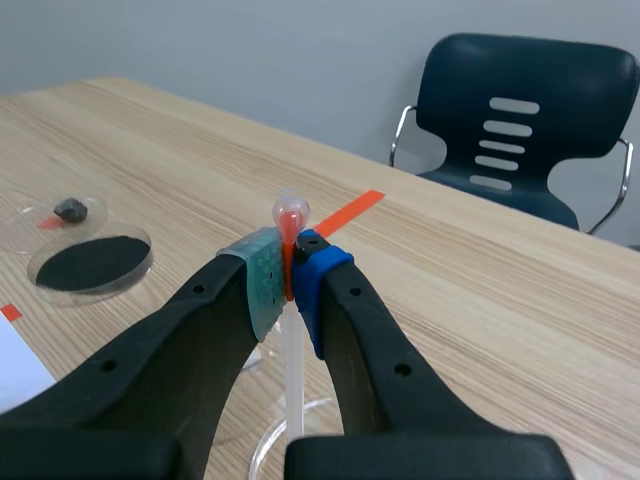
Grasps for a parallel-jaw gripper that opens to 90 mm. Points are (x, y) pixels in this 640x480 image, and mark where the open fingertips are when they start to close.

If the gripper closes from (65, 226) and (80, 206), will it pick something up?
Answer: Yes

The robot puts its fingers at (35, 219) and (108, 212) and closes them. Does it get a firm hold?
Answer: Yes

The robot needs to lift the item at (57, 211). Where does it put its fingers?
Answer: [[43, 220], [100, 212]]

